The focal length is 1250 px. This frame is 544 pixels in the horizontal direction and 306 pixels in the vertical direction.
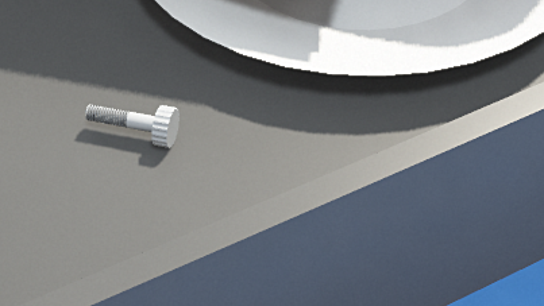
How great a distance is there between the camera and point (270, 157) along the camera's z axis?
17.20 inches

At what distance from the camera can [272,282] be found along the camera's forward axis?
0.337 m

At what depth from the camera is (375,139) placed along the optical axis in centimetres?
44.2

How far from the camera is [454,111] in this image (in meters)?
0.452

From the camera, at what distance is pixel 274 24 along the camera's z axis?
472 mm

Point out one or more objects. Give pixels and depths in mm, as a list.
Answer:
- bolt (153, 124): 432 mm

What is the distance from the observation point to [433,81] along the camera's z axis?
0.463 metres
